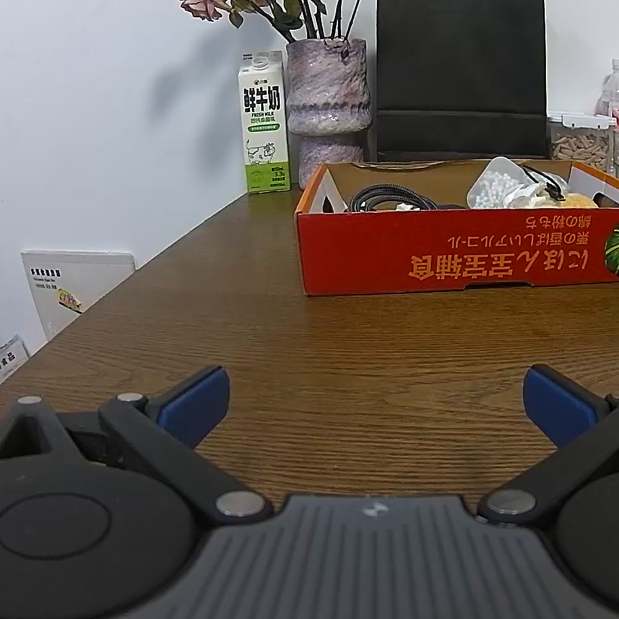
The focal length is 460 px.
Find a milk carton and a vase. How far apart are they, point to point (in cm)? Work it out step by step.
Milk carton: at (262, 70), depth: about 68.2 cm
Vase: at (327, 70), depth: about 64.2 cm
Gap across the image: about 11.2 cm
Depth gap = 68.2 - 64.2 = 4.0 cm
Total distance = sqrt(gap across the image^2 + depth gap^2) = sqrt(11.2^2 + 4.0^2) = 11.9 cm
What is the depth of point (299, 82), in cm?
66.0
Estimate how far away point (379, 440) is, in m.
0.22
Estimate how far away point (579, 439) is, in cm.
7.5
